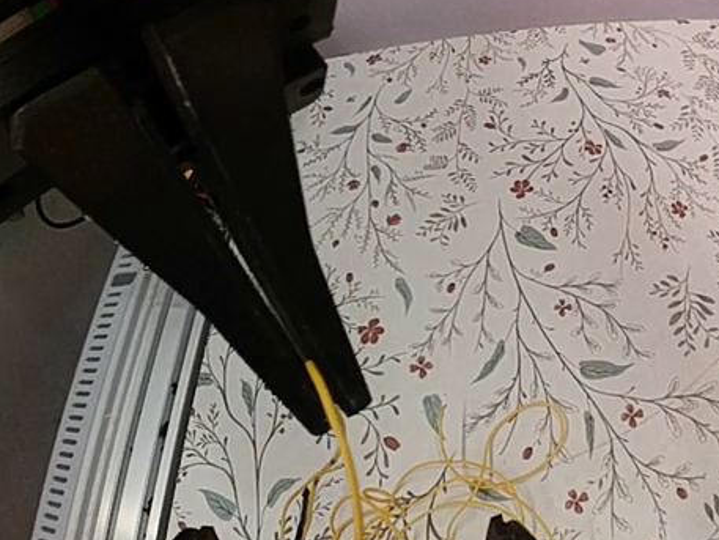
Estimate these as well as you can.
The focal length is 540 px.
### Looking at this photo, what's the depth of the spot at pixel (390, 109), in centimetres? Digits only.
50.1

### Tell me the distance from the viewpoint to the spot at pixel (18, 140). [centimetres] Digits only.
7.3

### Compute the depth of the spot at pixel (672, 199) in camera coordinates. [centimetres] Digits only.
36.2

### Which is nearer to us in this shot, the spot at pixel (257, 416) or the spot at pixel (612, 52)?
spot at pixel (257, 416)

### What's the z-distance of the spot at pixel (686, 490) from the camera, in centimetres? Digits only.
25.4

### How far away does the spot at pixel (131, 147) sit from the point where this was shot, in centimetres? Digits only.
8.0

